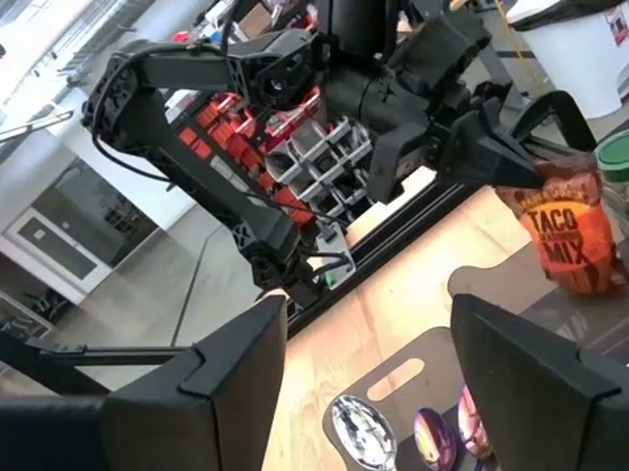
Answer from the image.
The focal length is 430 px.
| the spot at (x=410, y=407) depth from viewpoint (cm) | 37 |
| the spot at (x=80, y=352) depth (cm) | 63 |
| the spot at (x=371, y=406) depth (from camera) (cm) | 35 |
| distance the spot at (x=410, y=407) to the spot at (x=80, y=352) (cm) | 50 |
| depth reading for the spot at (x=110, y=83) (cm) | 46 |
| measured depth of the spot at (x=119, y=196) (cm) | 526 |
